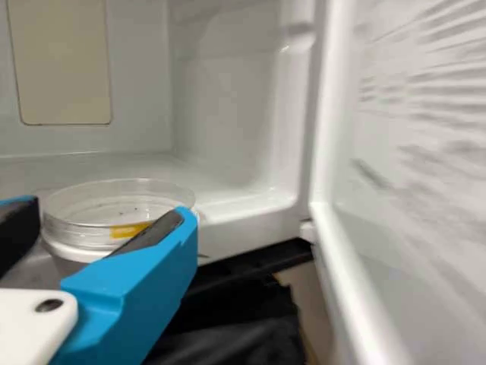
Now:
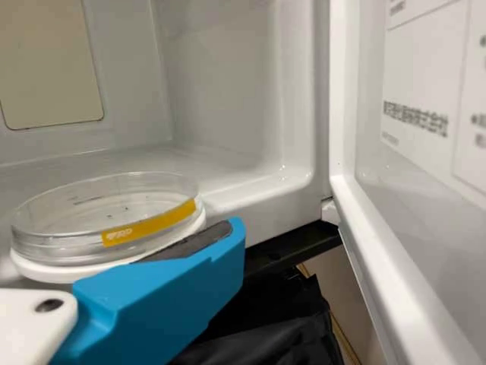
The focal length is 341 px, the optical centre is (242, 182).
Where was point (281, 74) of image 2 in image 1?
[278, 110]
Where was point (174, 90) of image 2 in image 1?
[178, 105]
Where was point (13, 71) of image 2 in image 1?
[34, 72]
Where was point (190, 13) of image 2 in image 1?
[203, 42]
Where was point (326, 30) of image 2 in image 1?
[319, 82]
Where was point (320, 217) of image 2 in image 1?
[298, 235]
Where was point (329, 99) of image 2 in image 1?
[315, 138]
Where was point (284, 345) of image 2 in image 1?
[258, 340]
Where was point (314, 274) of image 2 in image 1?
[289, 284]
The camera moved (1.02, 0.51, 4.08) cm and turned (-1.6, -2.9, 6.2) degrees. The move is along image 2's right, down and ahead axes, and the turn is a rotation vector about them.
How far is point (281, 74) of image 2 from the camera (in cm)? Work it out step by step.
In image 1: (278, 110)
Lens distortion: small
Corrected for the turn = (278, 110) rotated by (1.6, 2.9, -6.2) degrees = (287, 95)
Disparity in y = 95 - 74 = 21 px
Pixels from centre = 95 - 182 = -87 px
Depth = (focal length * move down - pixels from centre * move ahead) / disparity = (341 * 0.51 - (-87) * 4.08) / 21 = (173.91 - (-354.96)) / 21 = 528.87 / 21 = 25.2 cm
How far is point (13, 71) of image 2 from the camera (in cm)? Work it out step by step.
In image 1: (34, 72)
Lens distortion: small
Corrected for the turn = (34, 72) rotated by (1.6, 2.9, -6.2) degrees = (45, 87)
Disparity in x = 45 - 13 = 32 px
Pixels from centre = 45 - 242 = -197 px
Depth = (focal length * move right - pixels from centre * move ahead) / disparity = (341 * 1.02 - (-197) * 4.08) / 32 = (347.82 - (-803.76)) / 32 = 1151.58 / 32 = 36.0 cm
